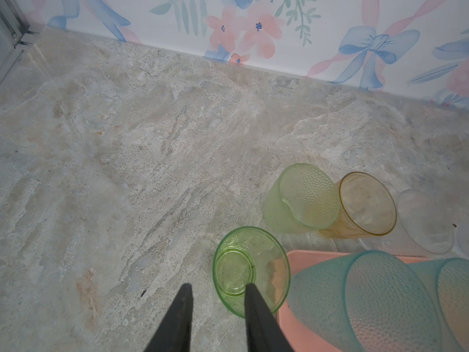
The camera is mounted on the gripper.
Query: How far is the salmon-pink tray at x=306, y=340 displaced sideways from the gripper fingers?
Result: 10.1cm right
Query: What is the depth gap between the gripper fingertips and the salmon-pink tray at x=306, y=340, along the approach direction only?
Result: 6.5cm
